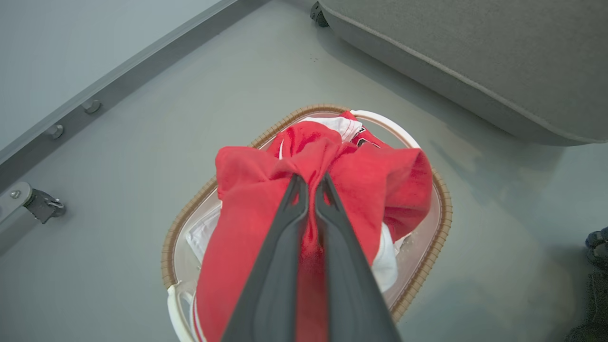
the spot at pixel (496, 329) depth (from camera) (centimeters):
35
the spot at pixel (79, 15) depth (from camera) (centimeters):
40
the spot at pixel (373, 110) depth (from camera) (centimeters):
52
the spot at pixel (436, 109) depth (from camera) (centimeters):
51
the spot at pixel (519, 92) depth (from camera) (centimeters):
32
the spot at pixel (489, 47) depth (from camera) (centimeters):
31
